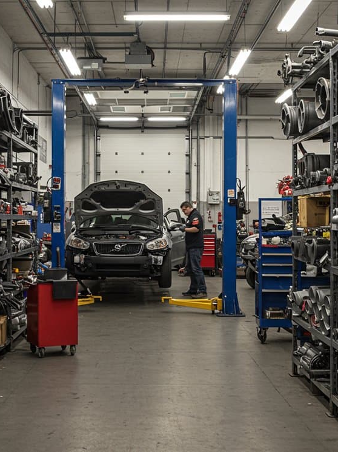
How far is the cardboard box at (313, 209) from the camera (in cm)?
505.5
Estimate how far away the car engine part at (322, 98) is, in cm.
465.4
